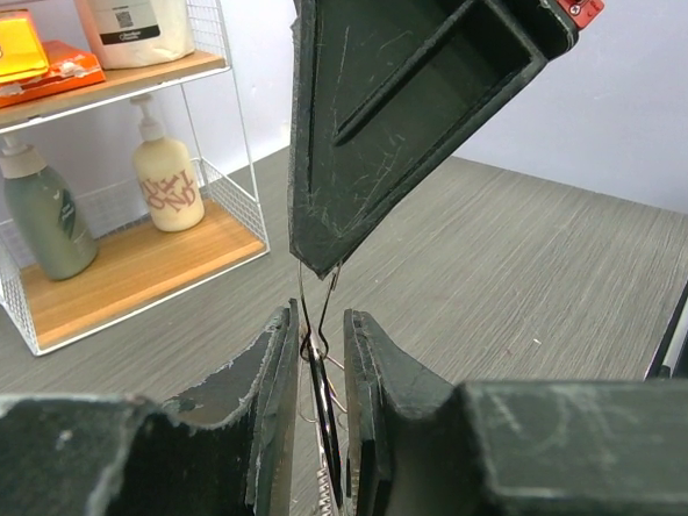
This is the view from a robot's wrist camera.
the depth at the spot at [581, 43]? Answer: Approximately 25.4 in.
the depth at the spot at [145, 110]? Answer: Approximately 23.0 in.
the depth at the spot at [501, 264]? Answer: Approximately 22.5 in.
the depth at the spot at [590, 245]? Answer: Approximately 23.3 in.
